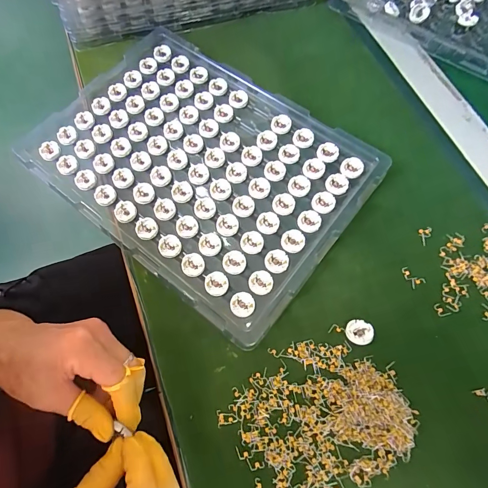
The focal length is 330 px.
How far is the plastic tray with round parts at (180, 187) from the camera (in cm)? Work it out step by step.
Edges: (94, 78), (317, 267)
True size: about 32.9 cm
Apparent size = sqrt((317 - 94)^2 + (267 - 78)^2) = 292 px
Distance from the camera = focal length * true size / apparent size = 330 * 32.9 / 292 = 37.2 cm
